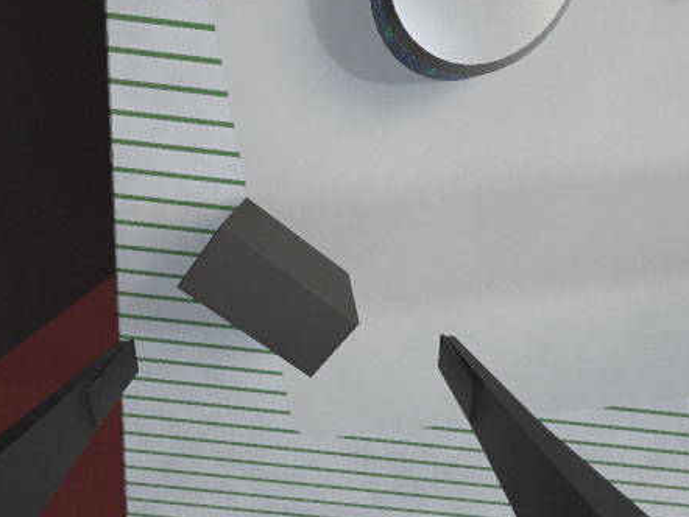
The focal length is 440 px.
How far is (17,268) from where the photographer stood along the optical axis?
0.659 metres

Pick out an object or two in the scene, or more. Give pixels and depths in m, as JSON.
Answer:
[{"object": "box", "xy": [275, 288], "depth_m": 0.187}]

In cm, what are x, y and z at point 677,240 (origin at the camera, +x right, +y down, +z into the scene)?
(18.8, -0.9, 27.1)

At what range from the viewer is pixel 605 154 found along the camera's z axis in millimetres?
253

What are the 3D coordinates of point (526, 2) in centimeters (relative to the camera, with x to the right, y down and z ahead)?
(7.4, -10.6, 19.6)

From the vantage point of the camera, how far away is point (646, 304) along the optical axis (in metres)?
0.281

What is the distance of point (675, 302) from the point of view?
0.927 ft

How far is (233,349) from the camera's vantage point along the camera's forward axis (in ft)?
0.894

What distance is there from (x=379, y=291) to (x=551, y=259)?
0.101m

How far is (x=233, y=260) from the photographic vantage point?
0.598 feet

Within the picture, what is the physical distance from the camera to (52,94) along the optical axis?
71.8 cm

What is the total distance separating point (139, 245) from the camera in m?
0.249
